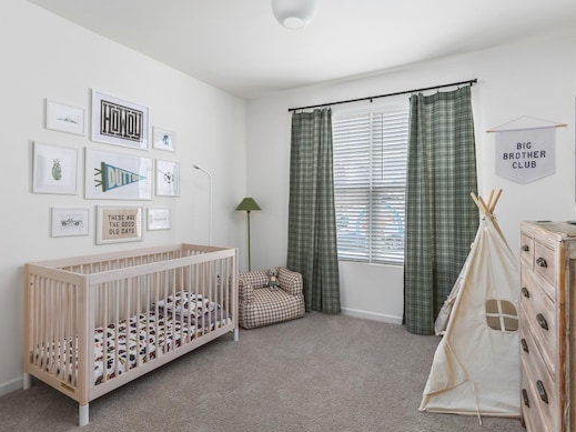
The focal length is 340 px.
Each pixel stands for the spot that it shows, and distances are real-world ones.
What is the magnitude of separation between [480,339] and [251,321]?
1.92m

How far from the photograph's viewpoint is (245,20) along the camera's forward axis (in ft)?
7.72

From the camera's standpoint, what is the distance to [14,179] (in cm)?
217

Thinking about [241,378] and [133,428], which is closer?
[133,428]

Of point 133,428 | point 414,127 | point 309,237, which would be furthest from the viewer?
point 309,237

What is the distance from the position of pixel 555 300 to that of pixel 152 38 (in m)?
2.99

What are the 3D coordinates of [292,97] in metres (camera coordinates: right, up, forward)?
(0.05, 1.37, 3.84)

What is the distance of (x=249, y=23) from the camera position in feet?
7.86

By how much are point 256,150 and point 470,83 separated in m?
2.36

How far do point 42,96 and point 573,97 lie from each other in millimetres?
3862

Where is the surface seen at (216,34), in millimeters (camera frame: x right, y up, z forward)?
(-543, 1392, 2575)

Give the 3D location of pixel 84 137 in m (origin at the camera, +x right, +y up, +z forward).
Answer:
(-1.51, 0.59, 2.54)

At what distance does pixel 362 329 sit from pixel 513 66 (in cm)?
261

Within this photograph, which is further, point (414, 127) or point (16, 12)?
point (414, 127)

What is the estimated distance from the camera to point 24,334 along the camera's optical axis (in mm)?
2192

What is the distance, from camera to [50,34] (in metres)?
2.31

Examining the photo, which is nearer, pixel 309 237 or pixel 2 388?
pixel 2 388

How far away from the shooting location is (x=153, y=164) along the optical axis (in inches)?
121

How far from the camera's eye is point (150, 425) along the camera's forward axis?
1799mm

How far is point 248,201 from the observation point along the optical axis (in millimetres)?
3874

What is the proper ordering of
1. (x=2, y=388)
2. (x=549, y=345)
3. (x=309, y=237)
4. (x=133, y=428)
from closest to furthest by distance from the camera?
(x=549, y=345) → (x=133, y=428) → (x=2, y=388) → (x=309, y=237)

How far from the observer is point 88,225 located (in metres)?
2.58

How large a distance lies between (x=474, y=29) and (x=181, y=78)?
8.49ft
